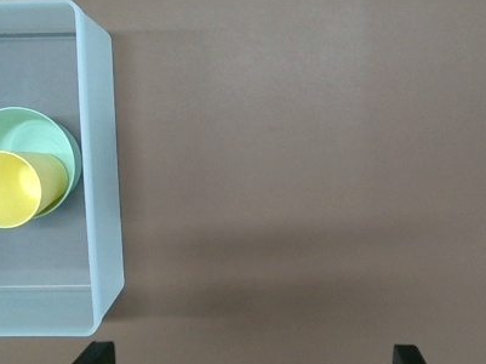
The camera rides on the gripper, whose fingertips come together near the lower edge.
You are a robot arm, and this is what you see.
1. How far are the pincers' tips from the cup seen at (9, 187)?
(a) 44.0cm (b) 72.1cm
a
